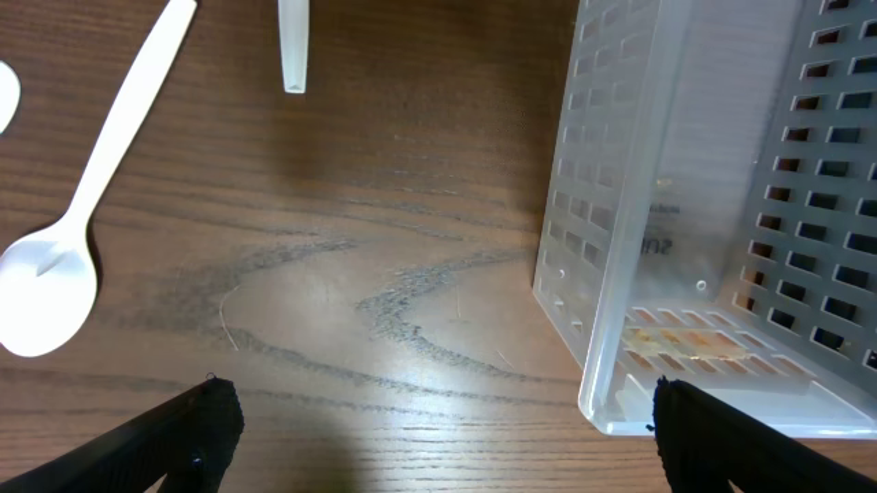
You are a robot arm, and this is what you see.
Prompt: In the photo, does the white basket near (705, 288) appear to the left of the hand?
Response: No

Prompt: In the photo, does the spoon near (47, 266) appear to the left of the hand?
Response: Yes

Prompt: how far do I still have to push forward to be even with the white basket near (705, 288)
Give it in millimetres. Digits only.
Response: 125

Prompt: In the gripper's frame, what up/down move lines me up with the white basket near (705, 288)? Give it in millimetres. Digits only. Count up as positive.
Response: -48

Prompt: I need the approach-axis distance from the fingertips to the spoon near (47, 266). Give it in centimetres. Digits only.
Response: 9

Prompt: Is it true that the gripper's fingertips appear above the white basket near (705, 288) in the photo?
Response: No

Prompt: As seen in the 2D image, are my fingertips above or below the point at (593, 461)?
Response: Above

